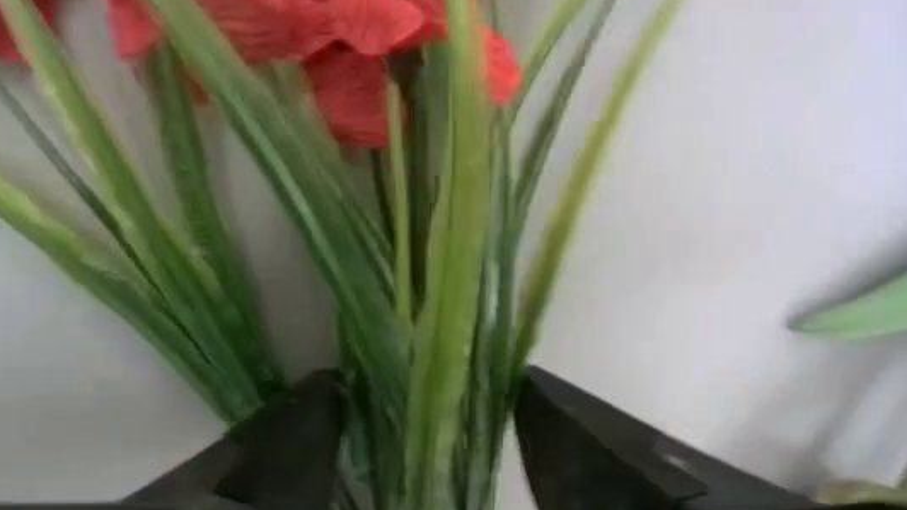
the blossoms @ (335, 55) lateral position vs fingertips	0.6 in left
